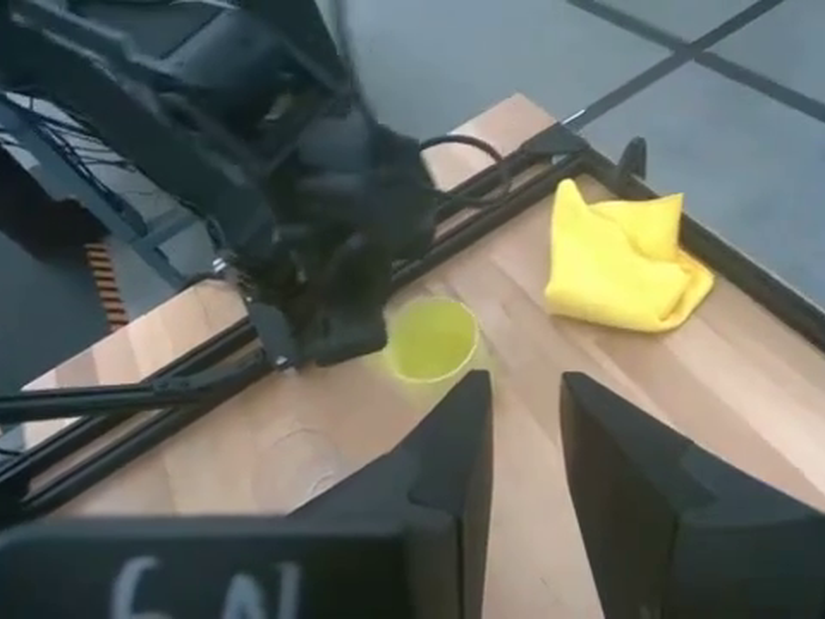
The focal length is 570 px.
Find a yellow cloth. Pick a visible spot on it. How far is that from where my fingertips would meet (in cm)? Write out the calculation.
Where the fingertips would meet: at (524, 407), depth ~ 10.9 cm
Yellow cloth: at (629, 282), depth ~ 55.3 cm
Forward = object depth - fingertip depth = 55.3 - 10.9 = 44.4 cm
Right of the fingertips ~ 14.6 cm
Down from the fingertips ~ -4.6 cm
Total distance = sqrt(forward**2 + right**2 + down**2) = sqrt(44.4**2 + 14.6**2 + (-4.6)**2) = 47.0 cm
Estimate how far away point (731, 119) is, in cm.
188.5
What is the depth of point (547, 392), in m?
0.539
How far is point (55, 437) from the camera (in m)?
0.606
